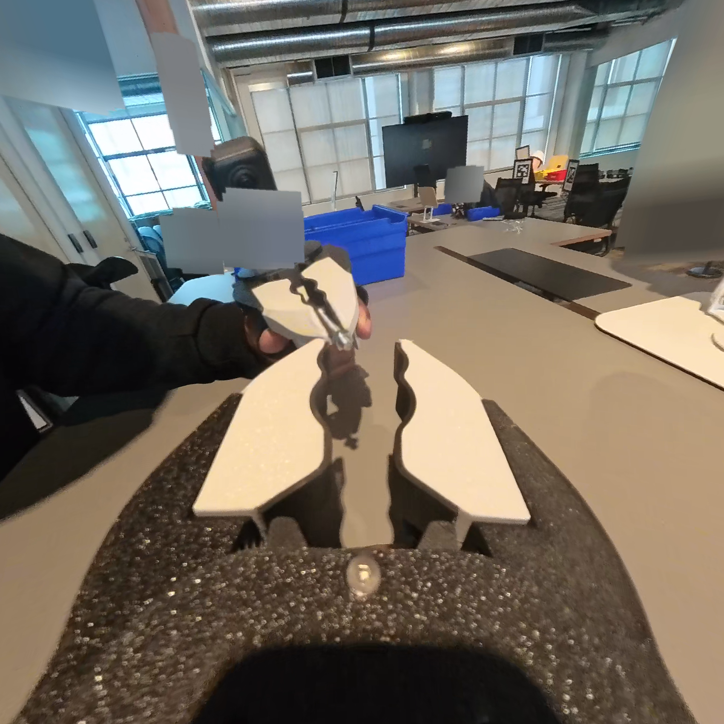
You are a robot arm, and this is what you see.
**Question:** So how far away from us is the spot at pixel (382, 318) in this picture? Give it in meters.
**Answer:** around 0.41 meters

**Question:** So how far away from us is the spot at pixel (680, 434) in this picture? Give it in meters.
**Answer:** around 0.20 meters

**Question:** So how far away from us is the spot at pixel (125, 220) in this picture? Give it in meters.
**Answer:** around 3.45 meters

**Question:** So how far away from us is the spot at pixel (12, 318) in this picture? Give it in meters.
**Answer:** around 0.28 meters

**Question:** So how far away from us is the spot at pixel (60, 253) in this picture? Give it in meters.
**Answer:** around 2.42 meters

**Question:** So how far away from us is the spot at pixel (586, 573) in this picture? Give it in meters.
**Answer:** around 0.05 meters

